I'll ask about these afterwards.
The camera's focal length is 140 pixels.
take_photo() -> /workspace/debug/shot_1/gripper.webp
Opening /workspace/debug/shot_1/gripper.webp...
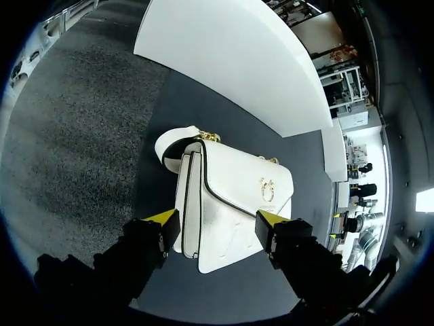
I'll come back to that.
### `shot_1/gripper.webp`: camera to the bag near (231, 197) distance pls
13.6 cm

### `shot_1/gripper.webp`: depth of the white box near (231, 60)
15.8 cm

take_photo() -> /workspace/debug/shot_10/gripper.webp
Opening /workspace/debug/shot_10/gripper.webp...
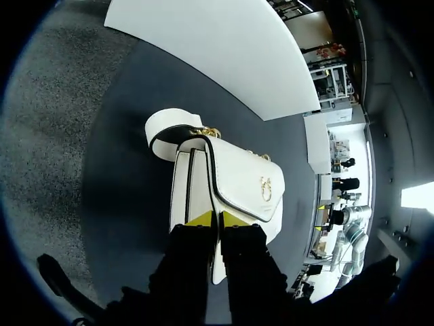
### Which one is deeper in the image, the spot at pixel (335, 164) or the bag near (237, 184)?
the spot at pixel (335, 164)

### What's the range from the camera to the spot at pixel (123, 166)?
12.4 cm

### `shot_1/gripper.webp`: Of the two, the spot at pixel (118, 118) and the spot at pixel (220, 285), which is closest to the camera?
the spot at pixel (118, 118)

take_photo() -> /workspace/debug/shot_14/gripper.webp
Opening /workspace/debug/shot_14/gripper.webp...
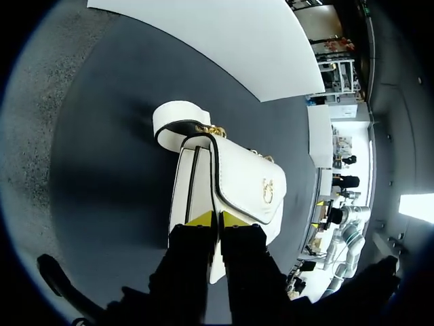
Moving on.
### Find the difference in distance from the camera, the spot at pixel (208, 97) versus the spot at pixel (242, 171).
5.8 cm

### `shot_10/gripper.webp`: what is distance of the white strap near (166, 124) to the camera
11.3 cm

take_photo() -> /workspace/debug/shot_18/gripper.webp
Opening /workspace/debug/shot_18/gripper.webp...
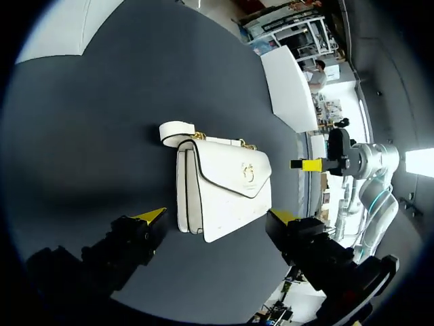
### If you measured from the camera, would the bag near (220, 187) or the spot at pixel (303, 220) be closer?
the spot at pixel (303, 220)

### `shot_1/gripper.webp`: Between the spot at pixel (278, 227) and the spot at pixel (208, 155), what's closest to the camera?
the spot at pixel (278, 227)

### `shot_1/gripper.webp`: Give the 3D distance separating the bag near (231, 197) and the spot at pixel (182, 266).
13.7 cm

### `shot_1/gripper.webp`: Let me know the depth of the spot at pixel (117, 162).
13.8 cm

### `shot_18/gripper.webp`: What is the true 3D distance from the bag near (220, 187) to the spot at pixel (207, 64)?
27.5 cm

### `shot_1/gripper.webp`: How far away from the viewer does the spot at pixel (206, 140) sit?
13.9 cm

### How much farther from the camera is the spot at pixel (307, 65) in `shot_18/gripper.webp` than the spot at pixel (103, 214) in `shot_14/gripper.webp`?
251.1 cm

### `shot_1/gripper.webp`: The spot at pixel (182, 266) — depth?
16.4 cm

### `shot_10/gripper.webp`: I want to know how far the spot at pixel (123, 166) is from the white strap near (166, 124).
6.5 cm

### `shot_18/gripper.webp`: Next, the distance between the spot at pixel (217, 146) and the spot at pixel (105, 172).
15.9 cm

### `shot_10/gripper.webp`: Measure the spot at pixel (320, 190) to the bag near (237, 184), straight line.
185.4 cm

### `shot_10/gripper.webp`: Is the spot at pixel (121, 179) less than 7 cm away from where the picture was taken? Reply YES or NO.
NO

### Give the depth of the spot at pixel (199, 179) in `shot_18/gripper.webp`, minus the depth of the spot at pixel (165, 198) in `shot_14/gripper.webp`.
2.3 cm

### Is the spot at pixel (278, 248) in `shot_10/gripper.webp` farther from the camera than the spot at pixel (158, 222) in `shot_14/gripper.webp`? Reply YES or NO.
YES

